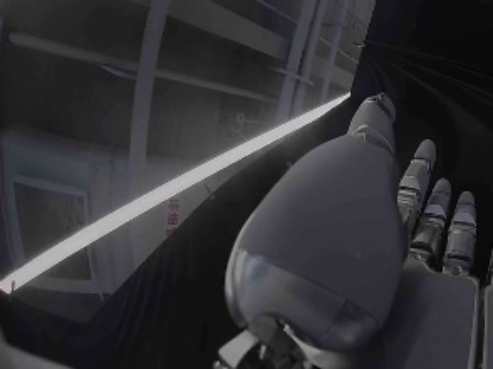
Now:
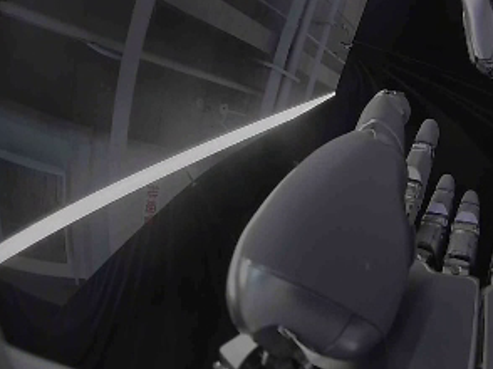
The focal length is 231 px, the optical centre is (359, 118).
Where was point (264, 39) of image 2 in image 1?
[276, 46]
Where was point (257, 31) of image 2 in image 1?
[269, 38]
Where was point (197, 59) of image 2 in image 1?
[210, 72]
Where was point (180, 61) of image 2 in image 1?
[194, 75]
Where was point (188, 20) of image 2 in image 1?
[200, 35]
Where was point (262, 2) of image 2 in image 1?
[272, 9]
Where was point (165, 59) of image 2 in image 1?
[179, 74]
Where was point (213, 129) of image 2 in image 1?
[231, 139]
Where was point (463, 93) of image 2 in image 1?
[480, 85]
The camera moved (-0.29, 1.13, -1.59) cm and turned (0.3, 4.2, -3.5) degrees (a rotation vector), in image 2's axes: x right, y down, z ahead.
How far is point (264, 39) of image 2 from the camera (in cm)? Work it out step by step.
Match in image 1: (276, 46)
Lens distortion: too large to triangulate
Depth ≈ 233.0 cm
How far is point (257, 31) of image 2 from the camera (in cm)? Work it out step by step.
Match in image 1: (269, 38)
Lens distortion: too large to triangulate
Depth ≈ 223.3 cm
